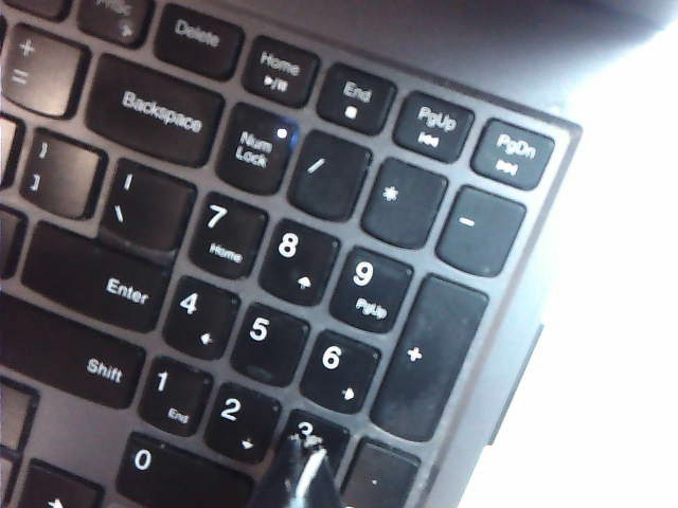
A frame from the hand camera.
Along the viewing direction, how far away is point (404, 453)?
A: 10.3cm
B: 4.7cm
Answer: A
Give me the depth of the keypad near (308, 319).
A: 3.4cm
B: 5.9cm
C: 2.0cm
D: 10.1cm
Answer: D
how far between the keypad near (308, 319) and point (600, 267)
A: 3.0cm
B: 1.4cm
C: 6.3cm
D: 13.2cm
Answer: C
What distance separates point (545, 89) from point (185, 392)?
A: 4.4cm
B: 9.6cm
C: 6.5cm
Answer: B
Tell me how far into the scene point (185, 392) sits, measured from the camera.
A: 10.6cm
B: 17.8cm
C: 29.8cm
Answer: A
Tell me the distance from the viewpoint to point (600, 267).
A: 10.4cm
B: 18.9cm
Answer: A
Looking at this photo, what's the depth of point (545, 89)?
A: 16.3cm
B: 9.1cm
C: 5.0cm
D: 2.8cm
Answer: B
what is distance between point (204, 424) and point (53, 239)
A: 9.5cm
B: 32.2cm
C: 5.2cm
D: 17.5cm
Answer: C
